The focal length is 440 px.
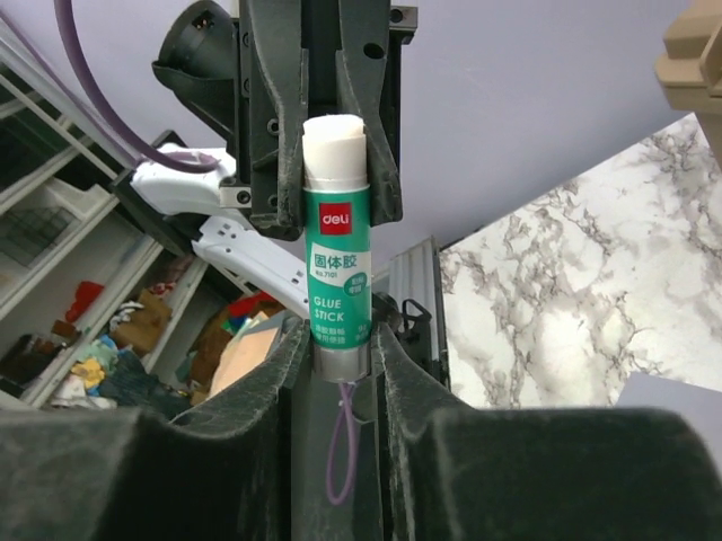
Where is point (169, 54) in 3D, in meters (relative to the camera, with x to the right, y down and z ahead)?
(-0.109, -0.122, 0.244)

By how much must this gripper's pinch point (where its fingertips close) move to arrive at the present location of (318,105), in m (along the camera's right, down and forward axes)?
(-0.013, -0.088, 0.031)

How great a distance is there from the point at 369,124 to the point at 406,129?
1.909 feet

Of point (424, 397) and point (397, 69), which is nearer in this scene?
point (424, 397)

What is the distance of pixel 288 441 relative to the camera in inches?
3.70

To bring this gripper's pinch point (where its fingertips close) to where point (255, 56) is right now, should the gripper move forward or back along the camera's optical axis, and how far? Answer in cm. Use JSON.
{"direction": "forward", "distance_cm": 2.0}

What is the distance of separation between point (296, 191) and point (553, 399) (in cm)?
41.5

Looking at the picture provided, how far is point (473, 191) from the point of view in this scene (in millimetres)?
737

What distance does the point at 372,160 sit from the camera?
0.395ft

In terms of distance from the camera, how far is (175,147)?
45.6 cm

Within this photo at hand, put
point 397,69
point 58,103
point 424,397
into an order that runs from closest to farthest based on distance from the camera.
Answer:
point 424,397
point 397,69
point 58,103

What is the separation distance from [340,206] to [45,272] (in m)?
2.42

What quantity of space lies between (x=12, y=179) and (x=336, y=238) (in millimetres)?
2682

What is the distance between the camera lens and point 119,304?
2.14 m

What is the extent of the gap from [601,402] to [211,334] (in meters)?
2.52

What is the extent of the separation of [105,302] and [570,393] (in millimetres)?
2242

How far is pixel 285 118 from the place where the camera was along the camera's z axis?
13.0cm

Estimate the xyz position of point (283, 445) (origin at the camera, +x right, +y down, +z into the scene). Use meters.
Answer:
(-0.017, 0.035, 0.090)

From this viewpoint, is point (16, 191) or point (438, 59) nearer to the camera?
point (438, 59)

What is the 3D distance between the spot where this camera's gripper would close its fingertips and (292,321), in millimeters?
777

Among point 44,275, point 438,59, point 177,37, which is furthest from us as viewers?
point 44,275

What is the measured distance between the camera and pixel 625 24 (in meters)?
0.57

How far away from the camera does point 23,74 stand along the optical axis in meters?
0.64

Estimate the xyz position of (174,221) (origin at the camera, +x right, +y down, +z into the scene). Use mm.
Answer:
(-215, -59, 498)

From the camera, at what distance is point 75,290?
88.36 inches

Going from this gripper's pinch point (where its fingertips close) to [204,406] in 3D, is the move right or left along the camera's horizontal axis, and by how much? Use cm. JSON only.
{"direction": "left", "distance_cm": 2.3}

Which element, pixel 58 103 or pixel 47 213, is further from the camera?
pixel 47 213
